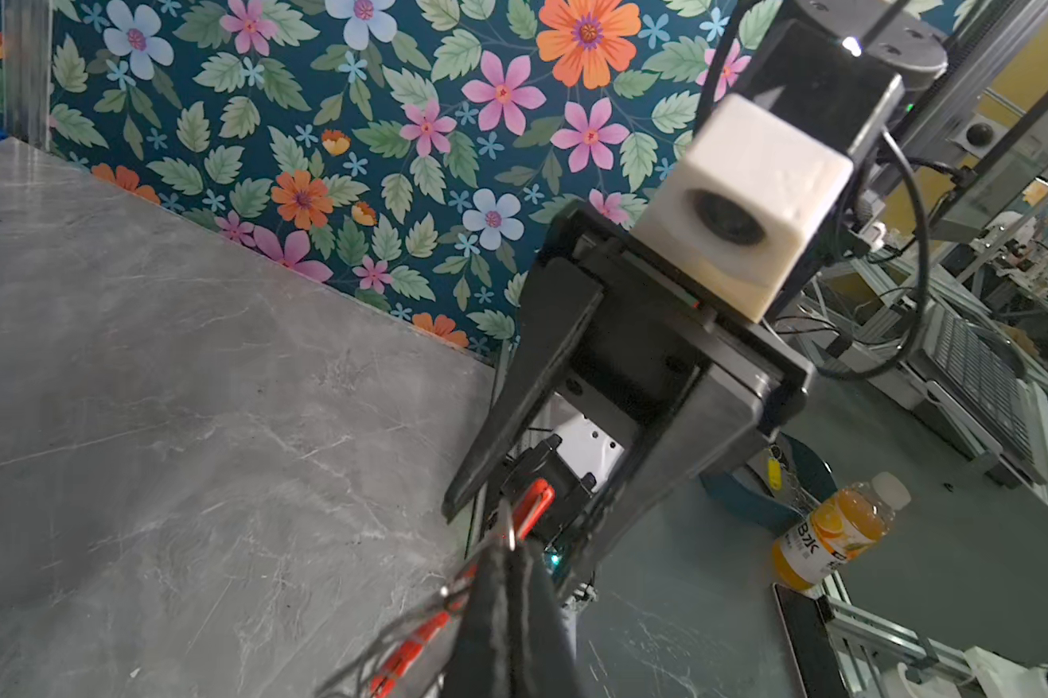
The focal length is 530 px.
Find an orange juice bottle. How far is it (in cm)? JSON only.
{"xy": [851, 518], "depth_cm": 68.2}
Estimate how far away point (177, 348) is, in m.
0.583
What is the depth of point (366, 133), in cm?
72.0
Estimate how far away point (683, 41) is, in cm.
62.3
